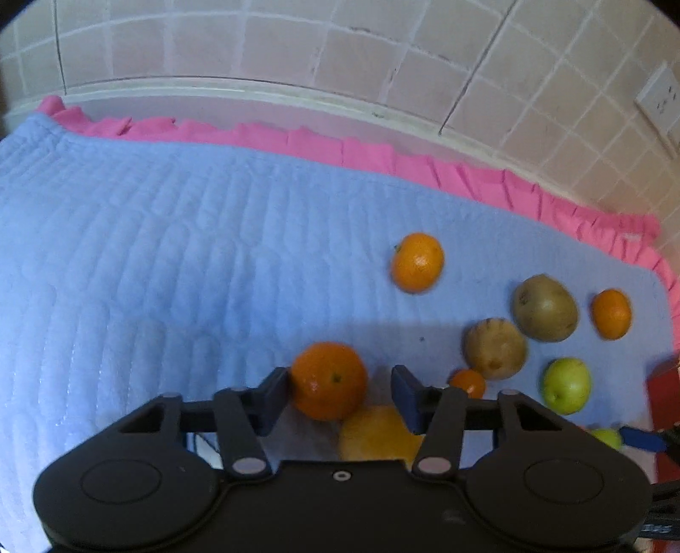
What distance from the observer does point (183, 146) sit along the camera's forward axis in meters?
0.21

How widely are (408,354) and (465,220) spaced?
0.495ft

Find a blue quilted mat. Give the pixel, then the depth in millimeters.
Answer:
(171,255), 160 millimeters

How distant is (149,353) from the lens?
0.13 m

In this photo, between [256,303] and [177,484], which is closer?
[177,484]

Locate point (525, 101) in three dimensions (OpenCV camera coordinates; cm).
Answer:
(19.7, -20.5, 25.4)

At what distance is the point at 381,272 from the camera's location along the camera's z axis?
217 mm

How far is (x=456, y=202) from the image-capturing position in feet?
0.92

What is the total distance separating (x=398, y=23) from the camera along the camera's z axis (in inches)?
7.89

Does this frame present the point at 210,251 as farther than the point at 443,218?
No

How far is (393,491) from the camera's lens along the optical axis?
5.2cm

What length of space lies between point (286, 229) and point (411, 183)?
0.13m

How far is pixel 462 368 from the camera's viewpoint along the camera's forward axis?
198mm

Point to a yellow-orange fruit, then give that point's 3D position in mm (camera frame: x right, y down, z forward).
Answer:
[379,434], at (16, 64, 132)

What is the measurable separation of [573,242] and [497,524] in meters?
0.42

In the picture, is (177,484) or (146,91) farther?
(146,91)

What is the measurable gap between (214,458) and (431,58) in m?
0.34

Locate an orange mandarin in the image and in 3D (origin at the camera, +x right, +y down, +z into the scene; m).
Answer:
[330, 380], at (-0.006, 0.038, 0.133)

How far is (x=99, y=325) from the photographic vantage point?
119mm

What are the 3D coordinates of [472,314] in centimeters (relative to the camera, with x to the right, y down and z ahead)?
(9.6, 1.7, 22.3)
